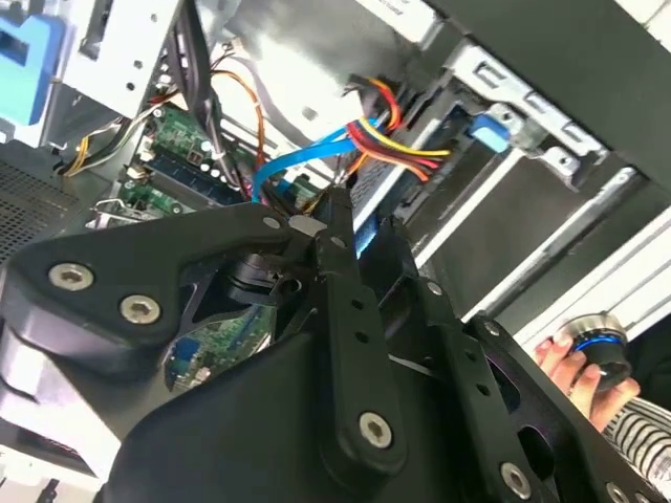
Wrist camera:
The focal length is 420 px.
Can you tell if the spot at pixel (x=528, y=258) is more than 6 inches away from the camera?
yep
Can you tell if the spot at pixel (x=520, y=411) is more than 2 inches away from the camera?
yep
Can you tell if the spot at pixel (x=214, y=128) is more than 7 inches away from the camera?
yep
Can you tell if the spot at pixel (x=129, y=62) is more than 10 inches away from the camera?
nope
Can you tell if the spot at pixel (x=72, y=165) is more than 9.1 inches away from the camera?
yep
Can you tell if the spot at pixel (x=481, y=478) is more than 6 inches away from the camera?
nope
